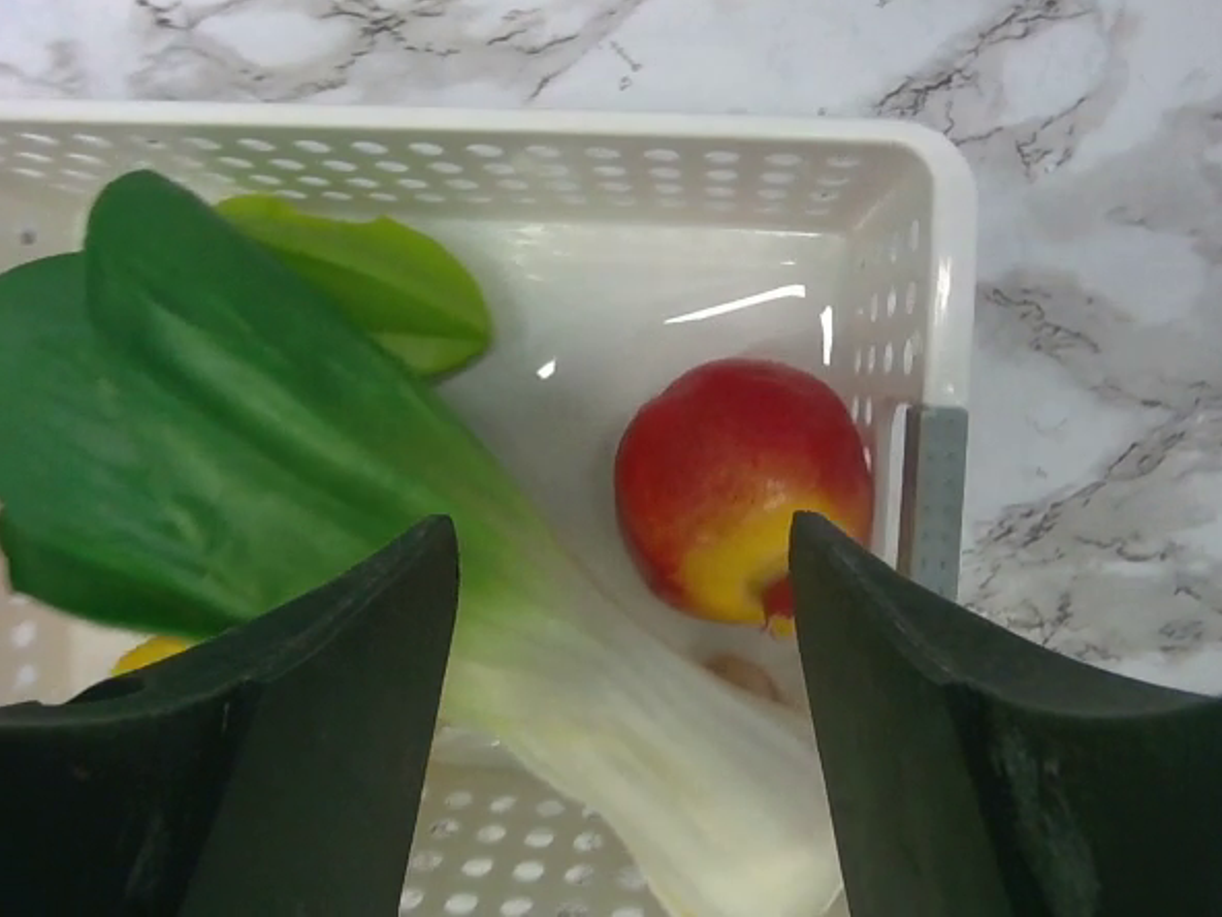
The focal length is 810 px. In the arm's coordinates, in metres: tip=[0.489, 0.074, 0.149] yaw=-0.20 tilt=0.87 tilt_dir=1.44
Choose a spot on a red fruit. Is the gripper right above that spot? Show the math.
Red fruit: pixel (746, 443)
Going straight down, the gripper lands at: (649, 500)
Gap right in the picture: about 0.025 m
Gap up in the picture: about 0.014 m
Picture right, in the arm's axes = (cos(yaw), sin(yaw)) = (cos(-0.20), sin(-0.20)) = (0.980, -0.199)
Picture up, in the arm's axes = (-sin(yaw), cos(yaw)) = (0.199, 0.980)
Move = gap right * picture right + gap up * picture up = 0.025 * (0.980, -0.199) + 0.014 * (0.199, 0.980) = (0.027, 0.009) m
Target = tip + move = (0.489, 0.074) + (0.027, 0.009) = (0.516, 0.083) m
Length of the move = sqrt(0.027^2 + 0.009^2) = 0.028 m
Lined up (within 0.02 m)? 0.028 >= 0.02, so no
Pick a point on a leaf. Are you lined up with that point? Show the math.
Leaf: pixel (403, 288)
Going straight down, the gripper lands at: (649, 500)
Gap right in the picture: about -0.071 m
Gap up in the picture: about 0.059 m
Picture right, in the arm's axes = (cos(yaw), sin(yaw)) = (cos(-0.20), sin(-0.20)) = (0.980, -0.199)
Picture up, in the arm's axes = (-sin(yaw), cos(yaw)) = (0.199, 0.980)
Move = gap right * picture right + gap up * picture up = -0.071 * (0.980, -0.199) + 0.059 * (0.199, 0.980) = (-0.058, 0.072) m
Target = tip + move = (0.489, 0.074) + (-0.058, 0.072) = (0.431, 0.146) m
Length of the move = sqrt((-0.058)^2 + 0.072^2) = 0.092 m
Lined up (within 0.02 m)? 0.092 >= 0.02, so no
